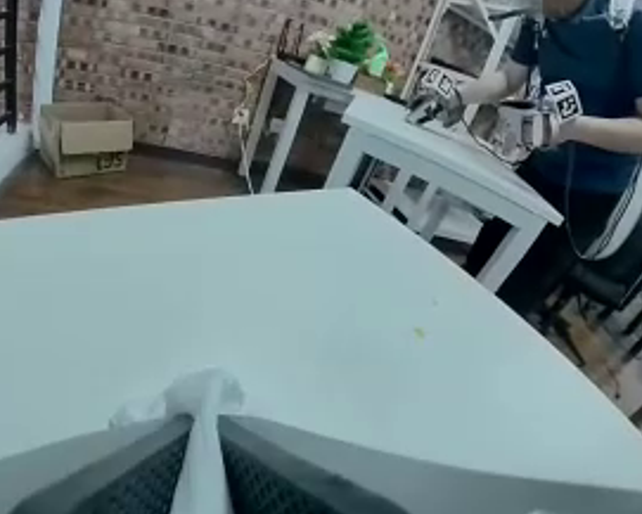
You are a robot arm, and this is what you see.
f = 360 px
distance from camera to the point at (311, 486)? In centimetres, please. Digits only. 7.7
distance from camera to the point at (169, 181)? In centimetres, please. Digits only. 178.6
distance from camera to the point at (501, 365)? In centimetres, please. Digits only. 23.3
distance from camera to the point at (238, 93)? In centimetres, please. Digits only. 191.8
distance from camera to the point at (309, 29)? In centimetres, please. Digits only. 184.2
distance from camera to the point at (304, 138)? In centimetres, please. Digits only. 222.4
